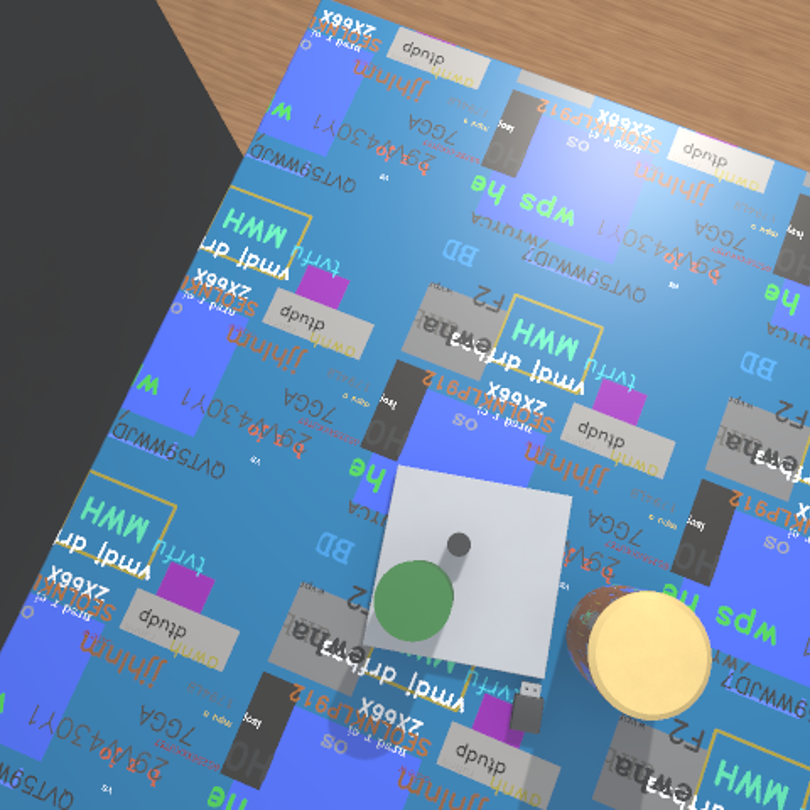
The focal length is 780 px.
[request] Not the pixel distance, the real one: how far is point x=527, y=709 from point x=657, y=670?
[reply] 12.8 cm.
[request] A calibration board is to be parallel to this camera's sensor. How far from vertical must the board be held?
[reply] 78°.
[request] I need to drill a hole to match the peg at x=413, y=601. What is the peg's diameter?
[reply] 5.0 cm.
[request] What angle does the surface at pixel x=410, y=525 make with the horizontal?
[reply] 0°.
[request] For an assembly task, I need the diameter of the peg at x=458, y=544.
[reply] 1.7 cm.
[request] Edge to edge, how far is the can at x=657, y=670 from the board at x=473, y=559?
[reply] 1.1 cm.
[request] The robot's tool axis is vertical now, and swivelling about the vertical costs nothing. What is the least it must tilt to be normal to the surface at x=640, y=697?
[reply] 0°.
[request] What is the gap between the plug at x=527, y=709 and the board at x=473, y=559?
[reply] 0.5 cm.
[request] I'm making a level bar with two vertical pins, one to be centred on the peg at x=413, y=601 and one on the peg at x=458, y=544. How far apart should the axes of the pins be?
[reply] 4.6 cm.
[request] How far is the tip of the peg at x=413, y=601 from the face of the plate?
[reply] 6.7 cm.
